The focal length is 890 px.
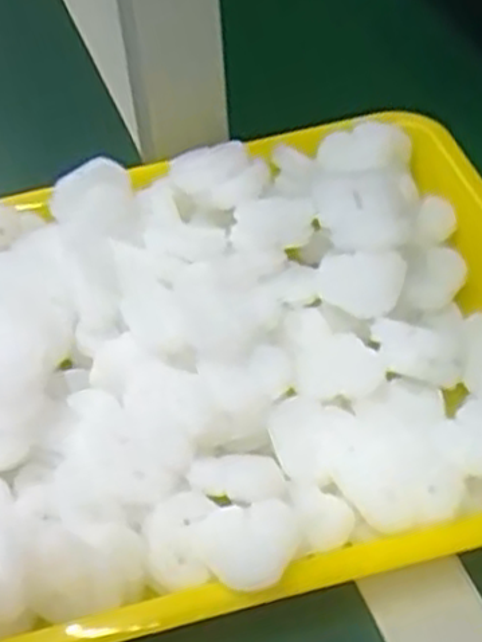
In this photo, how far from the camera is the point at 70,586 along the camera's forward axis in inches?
12.01

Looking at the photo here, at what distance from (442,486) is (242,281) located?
0.409 feet

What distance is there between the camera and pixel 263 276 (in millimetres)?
397

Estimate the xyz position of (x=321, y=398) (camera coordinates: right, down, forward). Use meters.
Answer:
(0.032, 0.031, 0.352)

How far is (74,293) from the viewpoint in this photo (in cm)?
38.4

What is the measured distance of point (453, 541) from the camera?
1.000 ft

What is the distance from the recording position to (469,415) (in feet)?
1.13

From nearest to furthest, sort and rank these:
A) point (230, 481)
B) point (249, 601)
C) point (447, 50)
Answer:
point (249, 601)
point (230, 481)
point (447, 50)

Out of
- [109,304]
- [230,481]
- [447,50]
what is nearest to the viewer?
[230,481]

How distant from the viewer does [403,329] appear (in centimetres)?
36.9

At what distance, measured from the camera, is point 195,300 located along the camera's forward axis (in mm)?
359

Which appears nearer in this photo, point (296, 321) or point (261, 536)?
point (261, 536)

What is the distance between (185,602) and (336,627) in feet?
0.19

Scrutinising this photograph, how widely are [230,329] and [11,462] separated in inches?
3.95

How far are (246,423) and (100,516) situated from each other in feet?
0.22

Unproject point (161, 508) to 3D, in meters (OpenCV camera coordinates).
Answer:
(-0.029, 0.069, 0.320)

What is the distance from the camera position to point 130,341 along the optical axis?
35.5 cm

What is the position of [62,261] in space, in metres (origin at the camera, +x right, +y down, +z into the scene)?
(-0.078, -0.025, 0.394)

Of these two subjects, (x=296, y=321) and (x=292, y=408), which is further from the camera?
(x=296, y=321)

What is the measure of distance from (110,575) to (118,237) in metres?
0.15

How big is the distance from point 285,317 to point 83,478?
0.12m

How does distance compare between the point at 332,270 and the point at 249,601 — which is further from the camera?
the point at 332,270

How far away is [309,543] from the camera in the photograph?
1.017ft
